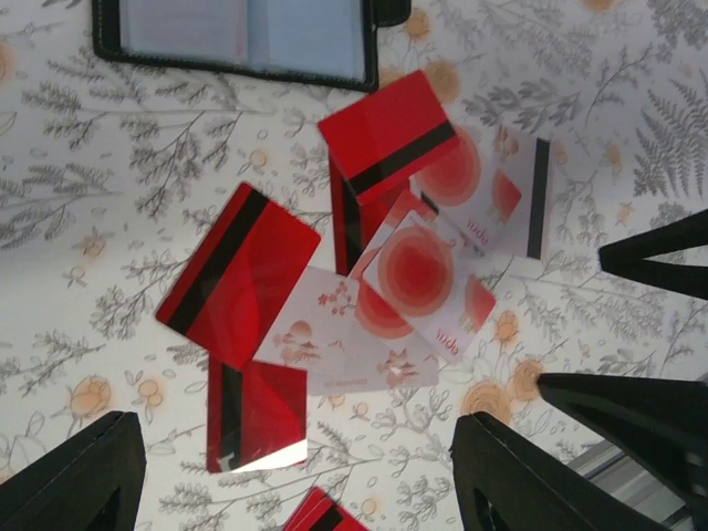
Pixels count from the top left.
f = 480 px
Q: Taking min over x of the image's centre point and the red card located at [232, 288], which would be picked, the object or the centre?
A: The object.
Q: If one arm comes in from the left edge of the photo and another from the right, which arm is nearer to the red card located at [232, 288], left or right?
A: Left.
